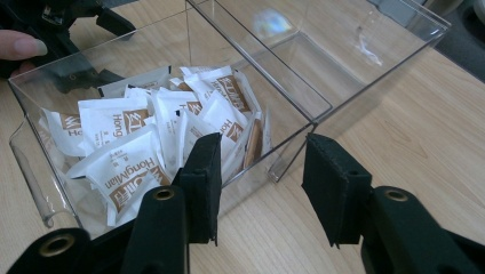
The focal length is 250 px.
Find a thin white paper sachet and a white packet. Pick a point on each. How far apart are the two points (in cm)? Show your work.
Thin white paper sachet: pixel (117, 166), depth: about 16.9 cm
White packet: pixel (113, 117), depth: about 19.3 cm
Difference in the image plane: about 3.8 cm
Depth difference = 19.3 - 16.9 = 2.4 cm
Distance = sqrt(difference in the image plane^2 + depth difference^2) = sqrt(3.8^2 + 2.4^2) = 4.5 cm
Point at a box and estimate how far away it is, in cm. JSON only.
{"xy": [310, 61], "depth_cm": 34.2}
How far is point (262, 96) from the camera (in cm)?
21.6
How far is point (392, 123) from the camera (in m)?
0.304
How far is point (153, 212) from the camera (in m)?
0.062
